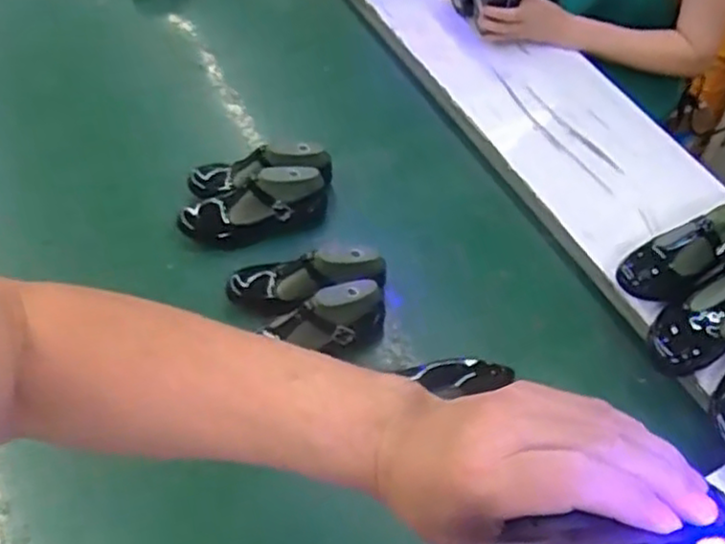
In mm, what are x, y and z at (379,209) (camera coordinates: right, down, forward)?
(26, -93, 1065)

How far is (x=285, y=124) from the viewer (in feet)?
4.268

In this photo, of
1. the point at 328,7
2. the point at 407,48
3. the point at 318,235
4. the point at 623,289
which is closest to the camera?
the point at 623,289

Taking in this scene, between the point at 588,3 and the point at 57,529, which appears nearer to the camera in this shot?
the point at 57,529

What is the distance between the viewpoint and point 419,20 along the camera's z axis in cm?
121.7

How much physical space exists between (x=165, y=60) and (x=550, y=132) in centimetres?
68.4

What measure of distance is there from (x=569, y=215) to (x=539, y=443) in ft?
2.298

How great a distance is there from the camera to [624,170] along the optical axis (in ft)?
3.364

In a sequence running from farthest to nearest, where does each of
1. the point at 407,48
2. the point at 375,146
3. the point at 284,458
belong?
the point at 407,48 → the point at 375,146 → the point at 284,458

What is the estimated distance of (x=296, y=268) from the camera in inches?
34.57

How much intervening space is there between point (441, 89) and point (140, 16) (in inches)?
25.45

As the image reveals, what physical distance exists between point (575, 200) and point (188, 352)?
0.717m

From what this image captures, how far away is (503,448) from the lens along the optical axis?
307mm

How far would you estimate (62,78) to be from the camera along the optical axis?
129.0 centimetres

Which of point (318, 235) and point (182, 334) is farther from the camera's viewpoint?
point (318, 235)

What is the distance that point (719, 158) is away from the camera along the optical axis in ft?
5.789

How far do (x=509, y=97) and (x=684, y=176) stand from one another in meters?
0.282

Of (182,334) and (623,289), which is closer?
(182,334)

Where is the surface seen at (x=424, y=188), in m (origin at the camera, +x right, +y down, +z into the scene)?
(0.092, -0.123, 1.054)

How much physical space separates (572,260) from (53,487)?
0.663 meters

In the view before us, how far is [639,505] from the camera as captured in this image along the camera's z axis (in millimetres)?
286

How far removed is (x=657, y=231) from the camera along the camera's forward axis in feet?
2.952

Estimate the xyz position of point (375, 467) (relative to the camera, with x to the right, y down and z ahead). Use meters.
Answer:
(0.007, 0.098, 0.360)
